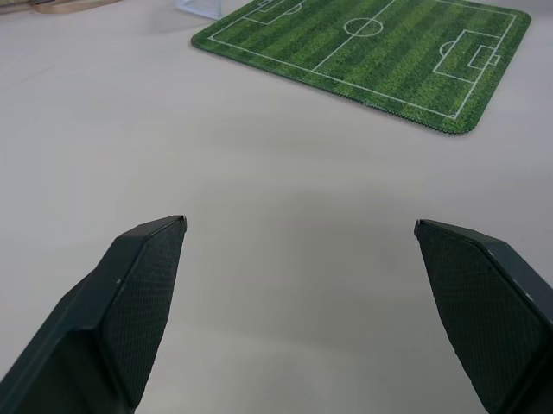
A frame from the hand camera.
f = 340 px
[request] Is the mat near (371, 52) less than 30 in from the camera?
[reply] Yes
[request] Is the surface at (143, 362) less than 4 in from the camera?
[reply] Yes
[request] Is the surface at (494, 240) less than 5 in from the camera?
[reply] Yes
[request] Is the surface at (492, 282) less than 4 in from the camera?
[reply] Yes
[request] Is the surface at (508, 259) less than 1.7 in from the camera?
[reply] No
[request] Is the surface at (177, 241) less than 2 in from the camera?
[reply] No
